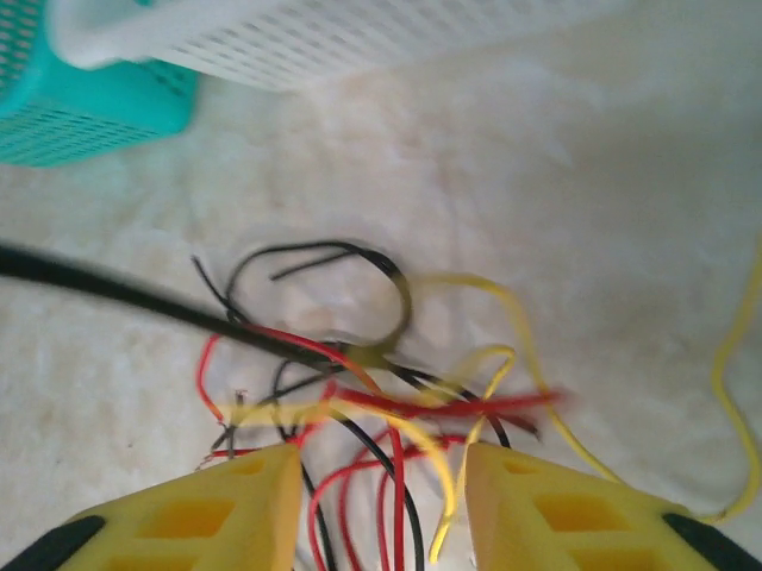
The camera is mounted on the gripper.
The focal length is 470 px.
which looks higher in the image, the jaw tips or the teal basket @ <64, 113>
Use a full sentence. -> The teal basket @ <64, 113> is higher in the image.
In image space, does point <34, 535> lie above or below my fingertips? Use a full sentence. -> In the image, point <34, 535> is below the fingertips.
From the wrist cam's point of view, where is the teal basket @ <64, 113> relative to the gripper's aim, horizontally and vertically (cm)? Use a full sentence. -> To center the teal basket @ <64, 113> on the tool axis, the gripper moves 17.1 cm left and 5.0 cm up.
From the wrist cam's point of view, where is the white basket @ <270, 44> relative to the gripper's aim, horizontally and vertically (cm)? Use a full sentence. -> To center the white basket @ <270, 44> on the tool axis, the gripper moves 4.6 cm left and 8.1 cm up.
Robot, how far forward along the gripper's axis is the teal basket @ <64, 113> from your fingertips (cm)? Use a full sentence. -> Along the gripper's pointing direction, the teal basket @ <64, 113> lies ahead of the fingertips by 19.9 cm.
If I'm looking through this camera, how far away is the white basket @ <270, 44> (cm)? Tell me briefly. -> The white basket @ <270, 44> sits 19.5 cm from the camera.
